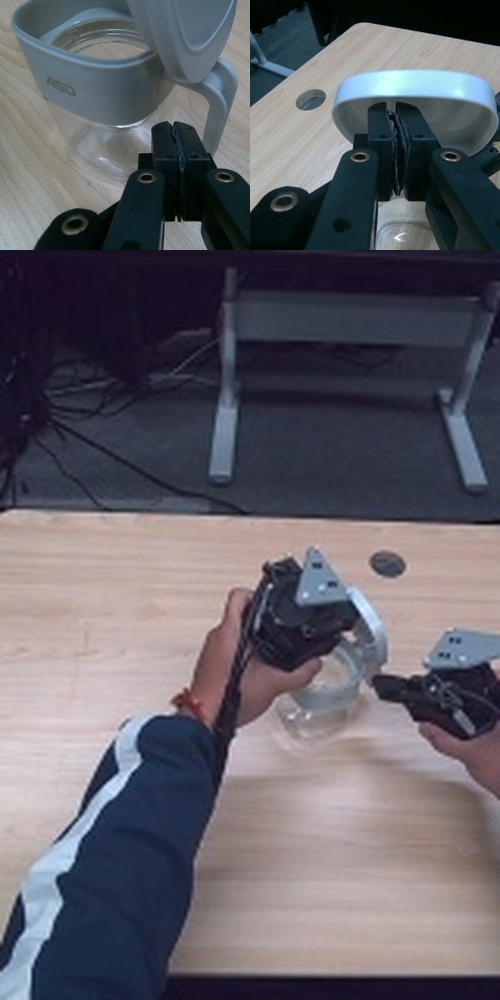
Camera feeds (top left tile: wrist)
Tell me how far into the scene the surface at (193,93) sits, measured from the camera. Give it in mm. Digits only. 218
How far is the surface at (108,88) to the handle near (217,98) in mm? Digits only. 59
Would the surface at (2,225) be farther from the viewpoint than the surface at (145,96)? yep
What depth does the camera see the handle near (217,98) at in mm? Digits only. 116
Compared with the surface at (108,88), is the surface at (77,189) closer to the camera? nope
